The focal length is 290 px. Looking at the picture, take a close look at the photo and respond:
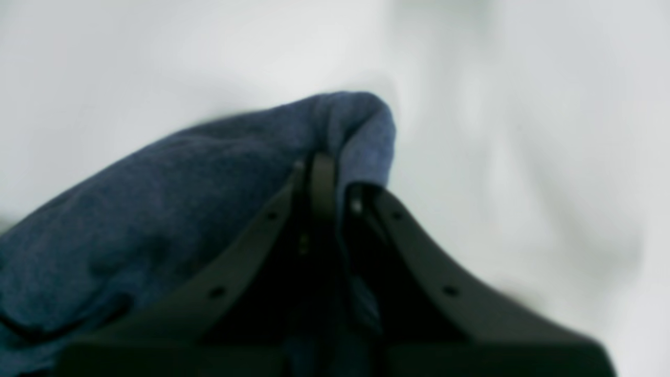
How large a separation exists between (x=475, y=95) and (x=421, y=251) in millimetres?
88

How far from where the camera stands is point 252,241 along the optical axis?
74 millimetres

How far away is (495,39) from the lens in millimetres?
127

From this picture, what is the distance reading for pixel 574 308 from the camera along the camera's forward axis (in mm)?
110

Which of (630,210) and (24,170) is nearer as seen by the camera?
(630,210)

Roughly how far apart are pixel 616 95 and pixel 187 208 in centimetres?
18.8

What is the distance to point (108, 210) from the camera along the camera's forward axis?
0.419 feet

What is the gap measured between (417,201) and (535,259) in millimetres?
51

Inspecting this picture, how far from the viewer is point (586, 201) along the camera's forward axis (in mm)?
113

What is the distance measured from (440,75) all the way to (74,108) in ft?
0.652

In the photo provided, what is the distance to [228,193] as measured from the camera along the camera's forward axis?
12.8 centimetres

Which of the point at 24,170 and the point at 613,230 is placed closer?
the point at 613,230

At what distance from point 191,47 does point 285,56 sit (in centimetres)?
5.4

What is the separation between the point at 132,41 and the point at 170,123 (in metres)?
0.058

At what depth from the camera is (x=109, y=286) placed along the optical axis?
130mm

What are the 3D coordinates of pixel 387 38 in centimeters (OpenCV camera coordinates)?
(2.4, -7.1, 13.6)

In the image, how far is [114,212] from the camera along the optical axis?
0.418ft

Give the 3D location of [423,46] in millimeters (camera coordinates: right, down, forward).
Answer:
(41, -66, 132)

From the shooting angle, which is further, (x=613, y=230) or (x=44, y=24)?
(x=44, y=24)

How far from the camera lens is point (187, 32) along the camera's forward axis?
155mm

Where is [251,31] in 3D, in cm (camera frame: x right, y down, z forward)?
(-4.4, -8.2, 14.8)
